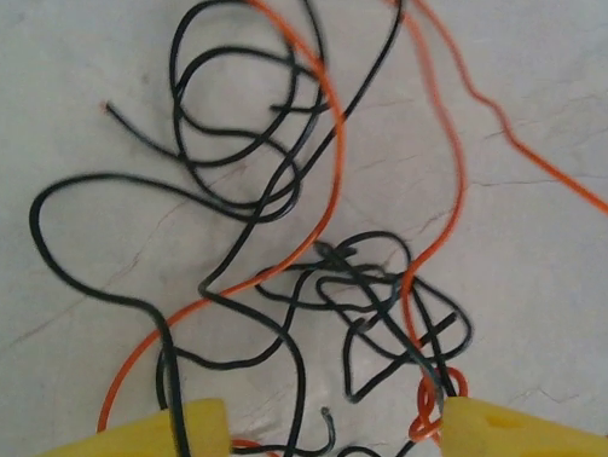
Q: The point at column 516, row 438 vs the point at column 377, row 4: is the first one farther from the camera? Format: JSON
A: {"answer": false}
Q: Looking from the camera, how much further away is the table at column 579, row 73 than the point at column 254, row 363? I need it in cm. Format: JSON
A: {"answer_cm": 6.0}
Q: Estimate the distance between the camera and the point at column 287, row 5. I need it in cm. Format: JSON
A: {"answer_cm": 13.5}
